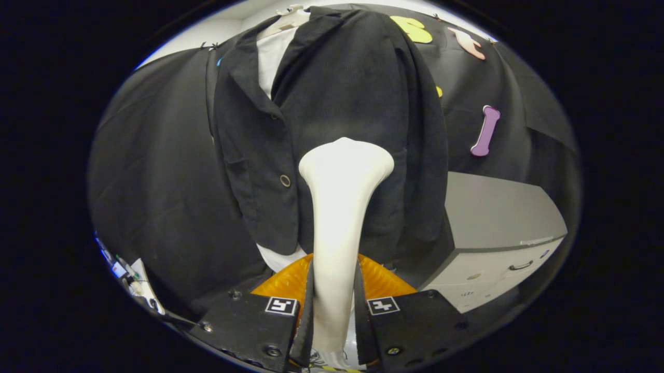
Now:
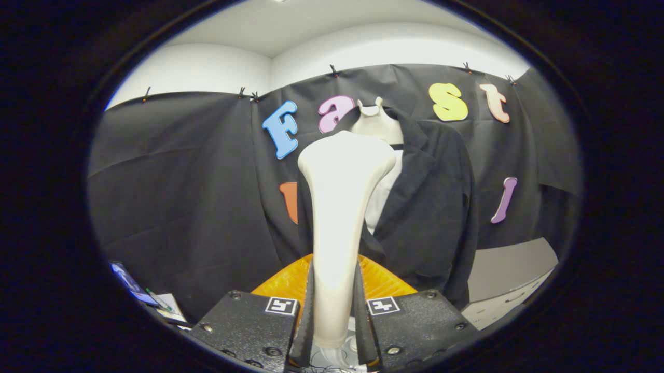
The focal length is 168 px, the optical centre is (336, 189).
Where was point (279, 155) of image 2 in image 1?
hidden
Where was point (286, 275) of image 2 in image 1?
on the gripper
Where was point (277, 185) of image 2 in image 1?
hidden
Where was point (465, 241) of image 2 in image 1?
[413, 123]
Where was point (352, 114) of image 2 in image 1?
[268, 21]
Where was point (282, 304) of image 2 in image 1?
on the gripper
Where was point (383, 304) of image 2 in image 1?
on the gripper
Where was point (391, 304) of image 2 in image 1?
on the gripper
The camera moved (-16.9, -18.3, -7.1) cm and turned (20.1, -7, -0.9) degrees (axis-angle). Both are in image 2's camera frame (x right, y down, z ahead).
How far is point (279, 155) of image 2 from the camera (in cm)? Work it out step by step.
Same point in image 1: hidden, so can't triangulate
Estimated depth ≈ 87.8 cm
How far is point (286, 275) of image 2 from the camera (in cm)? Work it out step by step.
Same point in image 1: it moves with the camera, so can't triangulate
Estimated depth ≈ 9.9 cm
